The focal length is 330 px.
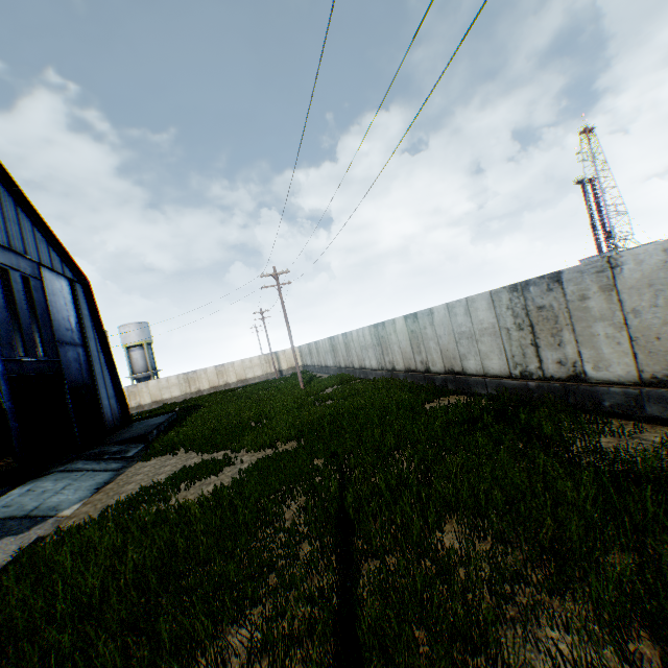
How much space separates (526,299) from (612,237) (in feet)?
270

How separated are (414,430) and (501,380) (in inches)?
151

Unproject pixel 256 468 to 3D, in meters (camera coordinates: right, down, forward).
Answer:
(-2.34, 4.03, 10.05)

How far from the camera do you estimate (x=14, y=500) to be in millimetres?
11055

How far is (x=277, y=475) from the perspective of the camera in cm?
898

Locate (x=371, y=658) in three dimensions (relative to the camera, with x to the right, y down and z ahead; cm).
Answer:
(37, 323, 333)

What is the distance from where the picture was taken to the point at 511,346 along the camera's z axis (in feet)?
34.6

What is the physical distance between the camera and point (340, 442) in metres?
10.4

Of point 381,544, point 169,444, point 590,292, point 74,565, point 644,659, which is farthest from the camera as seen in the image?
point 169,444

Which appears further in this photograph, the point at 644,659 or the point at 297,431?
the point at 297,431

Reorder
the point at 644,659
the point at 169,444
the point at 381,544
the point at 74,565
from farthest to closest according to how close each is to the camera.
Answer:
the point at 169,444 > the point at 74,565 > the point at 381,544 > the point at 644,659

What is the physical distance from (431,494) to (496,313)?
7.15 m

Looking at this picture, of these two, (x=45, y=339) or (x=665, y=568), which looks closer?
(x=665, y=568)

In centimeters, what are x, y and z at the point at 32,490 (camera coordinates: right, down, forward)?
(-1078, 559, 1196)

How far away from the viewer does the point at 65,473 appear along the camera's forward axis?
13.8 meters

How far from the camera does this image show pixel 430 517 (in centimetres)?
526

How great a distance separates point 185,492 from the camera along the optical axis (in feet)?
32.6

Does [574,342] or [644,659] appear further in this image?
[574,342]

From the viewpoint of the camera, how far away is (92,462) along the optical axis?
15320 mm

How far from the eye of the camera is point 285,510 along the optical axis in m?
7.14

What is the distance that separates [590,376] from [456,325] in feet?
16.7

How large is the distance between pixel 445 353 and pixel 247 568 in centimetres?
1106

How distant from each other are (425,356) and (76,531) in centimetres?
1338
